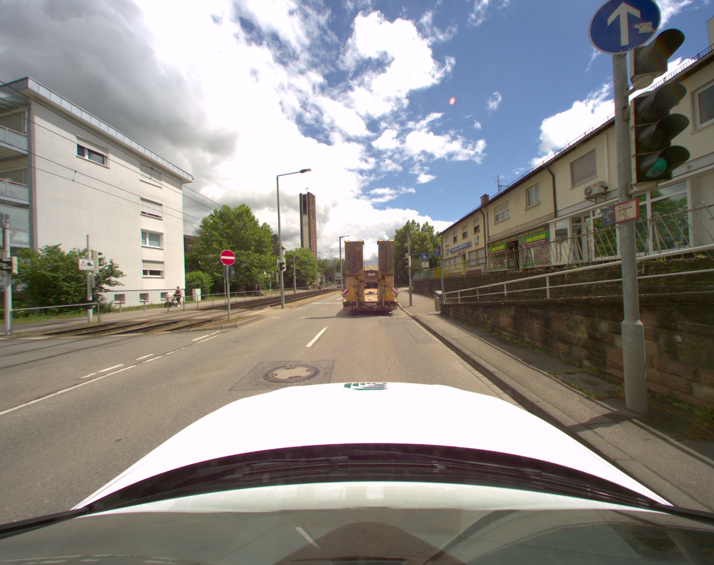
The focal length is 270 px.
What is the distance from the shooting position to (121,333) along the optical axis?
9.30 meters

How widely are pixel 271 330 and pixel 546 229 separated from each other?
16.5 metres

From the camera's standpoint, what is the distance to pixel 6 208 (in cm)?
1534

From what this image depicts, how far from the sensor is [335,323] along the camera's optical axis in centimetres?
1011

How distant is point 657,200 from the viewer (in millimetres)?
9994

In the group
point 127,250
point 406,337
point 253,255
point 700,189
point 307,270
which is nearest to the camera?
point 406,337

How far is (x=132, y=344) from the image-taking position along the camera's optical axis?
703 cm

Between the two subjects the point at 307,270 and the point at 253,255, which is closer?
the point at 253,255

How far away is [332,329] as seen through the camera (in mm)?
8664

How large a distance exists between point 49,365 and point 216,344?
2926 mm

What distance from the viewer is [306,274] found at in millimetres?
70077

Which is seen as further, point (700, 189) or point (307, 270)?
point (307, 270)

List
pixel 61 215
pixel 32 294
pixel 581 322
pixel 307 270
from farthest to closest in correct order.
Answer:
pixel 307 270, pixel 61 215, pixel 32 294, pixel 581 322

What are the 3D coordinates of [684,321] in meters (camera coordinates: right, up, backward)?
(3.29, -0.41, -2.72)

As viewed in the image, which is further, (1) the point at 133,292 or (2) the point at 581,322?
(1) the point at 133,292

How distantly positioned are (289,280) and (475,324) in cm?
6793

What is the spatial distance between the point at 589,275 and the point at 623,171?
5.26 meters

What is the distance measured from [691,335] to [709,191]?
10.6 meters

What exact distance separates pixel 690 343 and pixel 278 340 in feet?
23.8

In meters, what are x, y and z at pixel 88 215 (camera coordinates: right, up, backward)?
(-19.38, 4.55, -18.89)

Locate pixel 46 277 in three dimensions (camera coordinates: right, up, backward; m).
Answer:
(-17.84, 0.20, -15.10)

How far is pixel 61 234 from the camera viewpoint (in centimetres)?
1747

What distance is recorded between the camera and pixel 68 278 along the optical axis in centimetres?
1560
